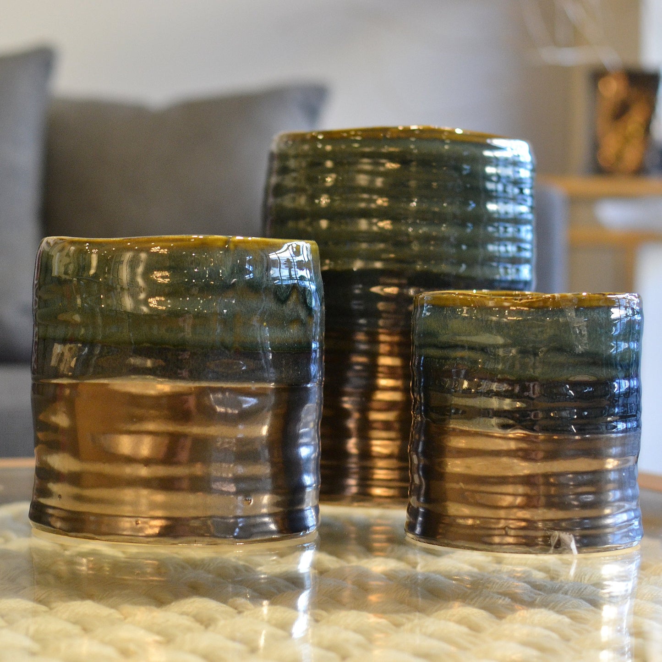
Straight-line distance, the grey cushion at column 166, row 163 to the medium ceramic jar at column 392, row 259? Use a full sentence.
Measured point to point, the grey cushion at column 166, row 163 and the medium ceramic jar at column 392, row 259 are 1.19 m apart.
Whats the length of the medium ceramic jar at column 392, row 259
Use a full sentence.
Judging from the image, the medium ceramic jar at column 392, row 259 is about 0.24 m long.
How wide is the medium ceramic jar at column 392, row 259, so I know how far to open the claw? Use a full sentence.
In reality, the medium ceramic jar at column 392, row 259 is 0.17 m wide.
